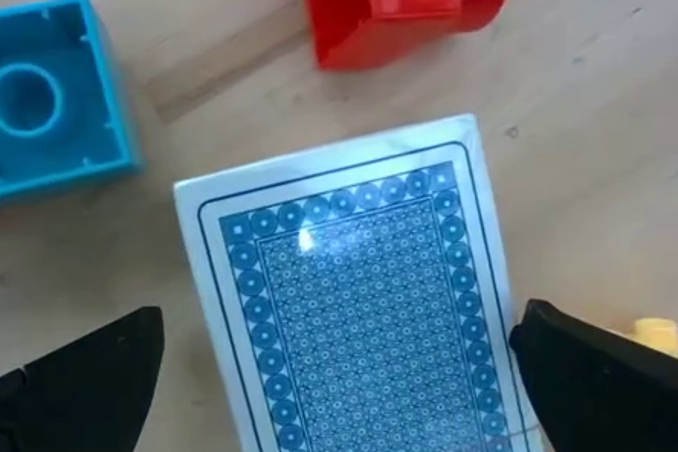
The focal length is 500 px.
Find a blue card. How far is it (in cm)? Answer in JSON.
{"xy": [341, 234], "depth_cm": 10.1}
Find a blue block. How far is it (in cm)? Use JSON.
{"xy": [22, 93], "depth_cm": 9.1}
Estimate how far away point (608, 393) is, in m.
0.077
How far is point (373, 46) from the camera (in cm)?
10.2
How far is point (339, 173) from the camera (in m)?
0.100
